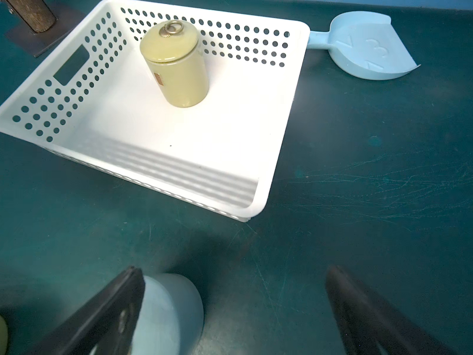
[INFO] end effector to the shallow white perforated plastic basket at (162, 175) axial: 191 mm
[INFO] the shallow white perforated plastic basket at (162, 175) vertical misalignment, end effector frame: 47 mm down
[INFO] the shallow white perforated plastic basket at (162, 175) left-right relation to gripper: left
